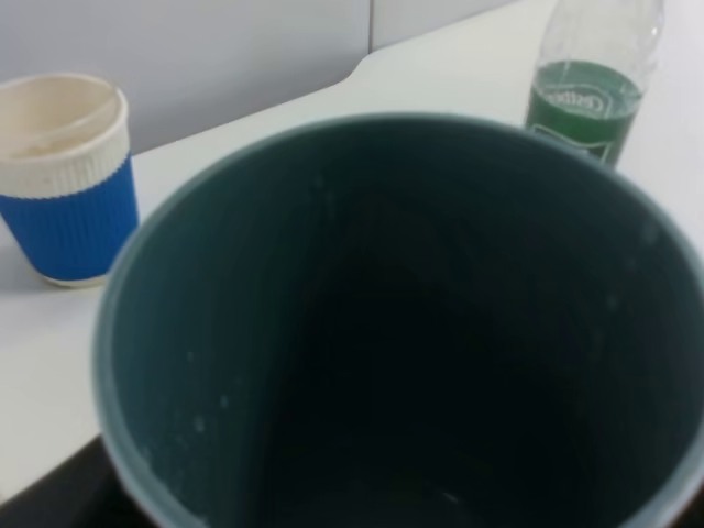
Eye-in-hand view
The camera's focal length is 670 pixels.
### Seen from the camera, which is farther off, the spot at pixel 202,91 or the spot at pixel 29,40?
spot at pixel 202,91

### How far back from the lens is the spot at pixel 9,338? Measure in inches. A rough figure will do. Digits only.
11

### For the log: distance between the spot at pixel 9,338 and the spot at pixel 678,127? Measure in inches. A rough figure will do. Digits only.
19

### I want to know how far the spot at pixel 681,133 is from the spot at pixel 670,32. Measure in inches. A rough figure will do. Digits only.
9

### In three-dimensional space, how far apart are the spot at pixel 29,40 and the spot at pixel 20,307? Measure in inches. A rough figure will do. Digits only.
7

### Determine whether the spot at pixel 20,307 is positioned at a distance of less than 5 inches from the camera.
No

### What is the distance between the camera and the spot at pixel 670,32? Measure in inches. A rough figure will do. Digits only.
27

